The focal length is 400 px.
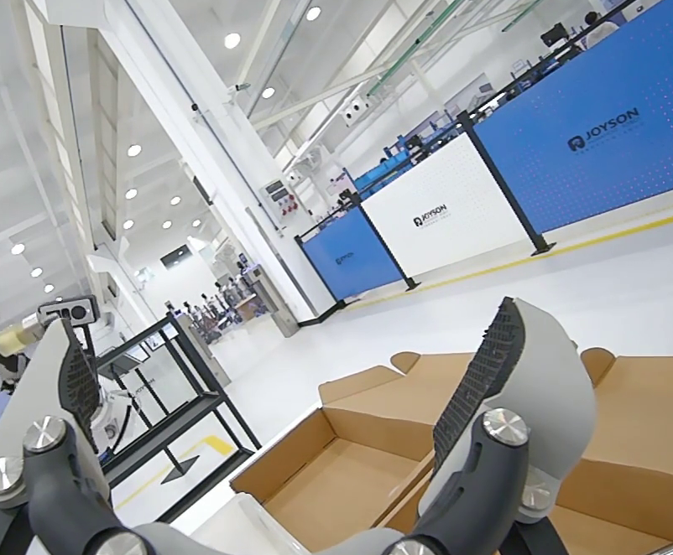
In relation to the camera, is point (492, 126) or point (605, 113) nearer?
point (605, 113)

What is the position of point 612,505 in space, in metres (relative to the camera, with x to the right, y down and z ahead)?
(0.227, 0.188, 0.341)

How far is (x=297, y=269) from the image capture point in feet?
11.278

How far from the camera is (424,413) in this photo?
571 millimetres

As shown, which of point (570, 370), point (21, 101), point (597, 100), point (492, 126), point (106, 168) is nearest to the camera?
point (570, 370)

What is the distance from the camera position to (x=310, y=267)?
3587mm

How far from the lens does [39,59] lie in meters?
3.083

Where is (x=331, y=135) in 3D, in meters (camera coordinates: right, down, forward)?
(-0.113, -1.942, 5.592)

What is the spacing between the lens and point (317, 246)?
3804 millimetres

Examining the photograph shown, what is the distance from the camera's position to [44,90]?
3382 millimetres

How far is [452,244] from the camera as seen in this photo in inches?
125.69

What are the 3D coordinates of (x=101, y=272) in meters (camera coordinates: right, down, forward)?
(-3.133, -0.081, 5.080)

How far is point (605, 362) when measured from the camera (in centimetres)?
54.6

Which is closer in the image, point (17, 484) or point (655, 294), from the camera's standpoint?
point (17, 484)

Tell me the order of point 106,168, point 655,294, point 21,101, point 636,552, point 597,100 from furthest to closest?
point 106,168 > point 21,101 > point 597,100 > point 655,294 > point 636,552

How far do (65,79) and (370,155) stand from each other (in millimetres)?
3699

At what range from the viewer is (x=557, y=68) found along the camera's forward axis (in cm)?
229.8

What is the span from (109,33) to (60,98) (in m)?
0.860

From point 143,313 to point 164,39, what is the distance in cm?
318.8

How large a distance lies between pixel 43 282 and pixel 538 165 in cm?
620.6

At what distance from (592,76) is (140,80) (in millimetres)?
2978

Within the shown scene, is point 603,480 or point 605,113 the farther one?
point 605,113

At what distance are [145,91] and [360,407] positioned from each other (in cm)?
324.9
